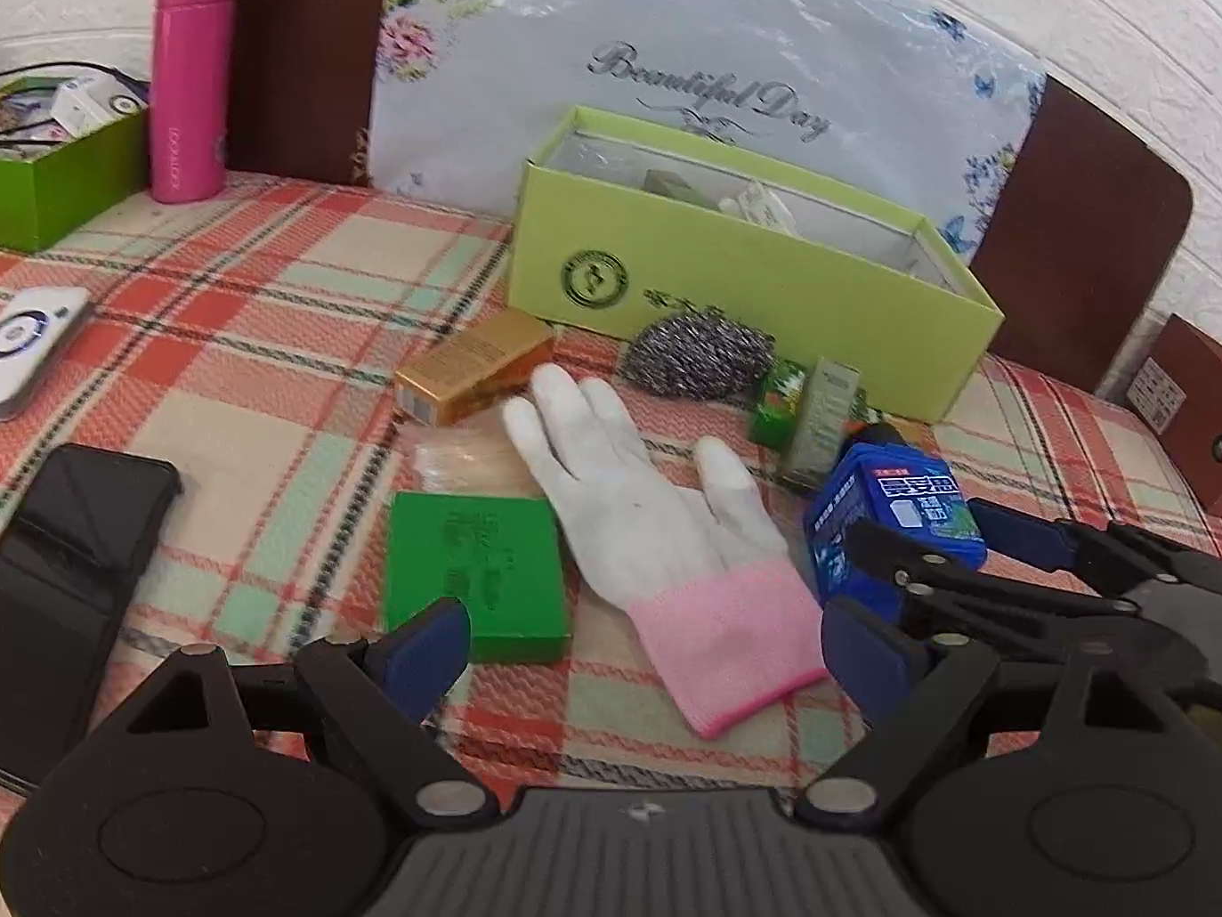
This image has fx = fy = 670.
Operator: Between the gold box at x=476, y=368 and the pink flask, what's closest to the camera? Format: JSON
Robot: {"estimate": "gold box"}
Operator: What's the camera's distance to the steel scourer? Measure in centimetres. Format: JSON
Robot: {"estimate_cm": 31.1}
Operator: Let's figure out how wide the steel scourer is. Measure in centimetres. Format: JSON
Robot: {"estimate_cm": 4.5}
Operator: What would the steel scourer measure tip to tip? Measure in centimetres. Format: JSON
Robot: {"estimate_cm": 7.2}
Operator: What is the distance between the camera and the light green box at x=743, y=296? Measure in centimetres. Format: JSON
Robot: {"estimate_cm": 32.6}
